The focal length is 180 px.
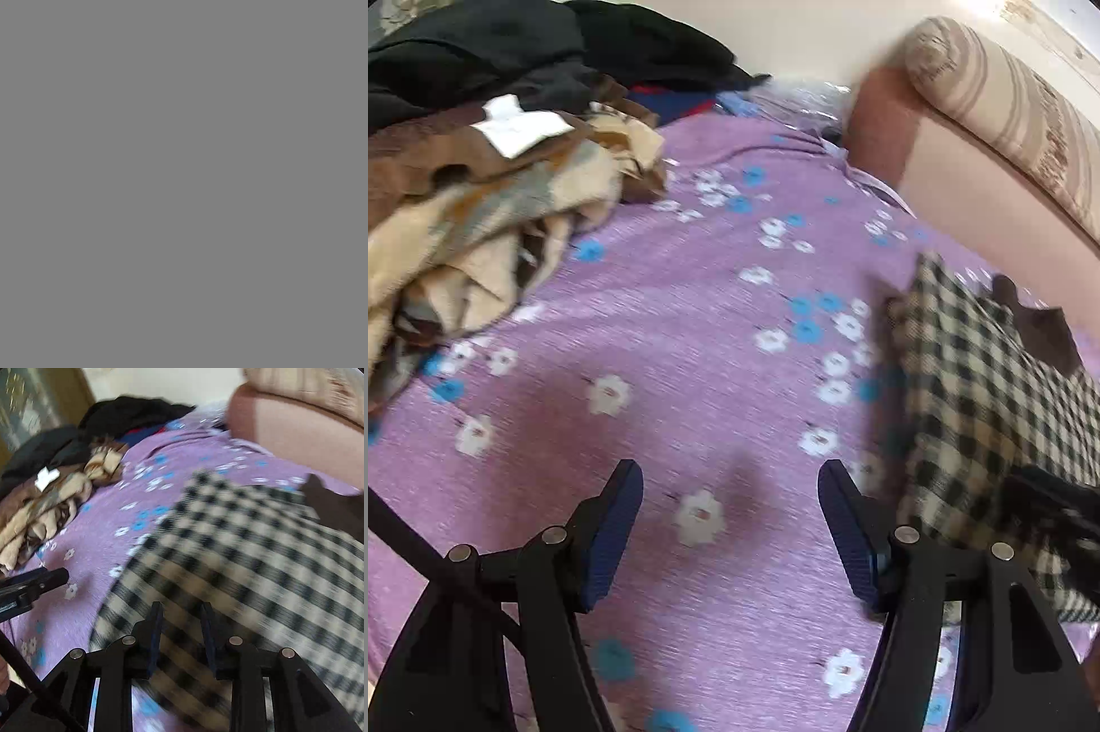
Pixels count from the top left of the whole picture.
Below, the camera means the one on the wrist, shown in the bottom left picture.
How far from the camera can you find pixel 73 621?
0.605 ft

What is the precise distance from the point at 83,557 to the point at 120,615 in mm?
155

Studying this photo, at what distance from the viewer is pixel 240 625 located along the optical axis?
12.2cm

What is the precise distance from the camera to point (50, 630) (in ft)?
0.59

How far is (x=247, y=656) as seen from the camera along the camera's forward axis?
61mm

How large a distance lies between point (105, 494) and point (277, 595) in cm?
38.0

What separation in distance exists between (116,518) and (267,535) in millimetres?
242

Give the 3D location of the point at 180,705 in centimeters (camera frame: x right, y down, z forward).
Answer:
(-0.1, 12.1, 9.7)

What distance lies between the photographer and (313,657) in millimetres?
93

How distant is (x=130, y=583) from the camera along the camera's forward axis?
160mm

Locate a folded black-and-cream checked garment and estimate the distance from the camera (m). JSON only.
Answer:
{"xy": [283, 570], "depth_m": 0.138}

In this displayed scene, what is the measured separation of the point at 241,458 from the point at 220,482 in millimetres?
219

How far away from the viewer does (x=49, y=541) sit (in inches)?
12.22

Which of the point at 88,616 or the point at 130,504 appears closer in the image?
the point at 88,616

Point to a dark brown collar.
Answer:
(346, 512)

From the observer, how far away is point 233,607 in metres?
0.13

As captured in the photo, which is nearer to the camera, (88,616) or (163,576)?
(163,576)

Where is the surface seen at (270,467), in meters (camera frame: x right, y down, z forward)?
(0.192, -0.184, 0.321)

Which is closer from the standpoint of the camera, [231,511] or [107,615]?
[107,615]
